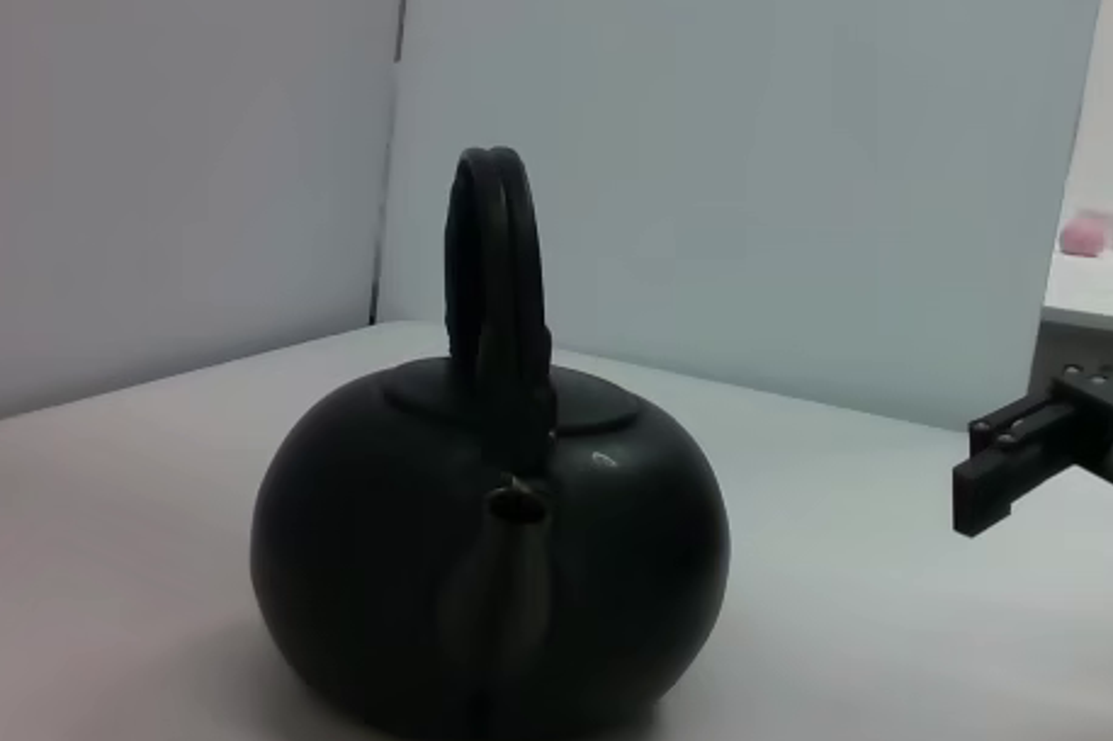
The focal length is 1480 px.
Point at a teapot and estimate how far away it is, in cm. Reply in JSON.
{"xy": [489, 557], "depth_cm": 35.0}
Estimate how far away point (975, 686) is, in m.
0.477
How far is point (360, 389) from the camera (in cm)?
40.3
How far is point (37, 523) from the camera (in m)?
0.520
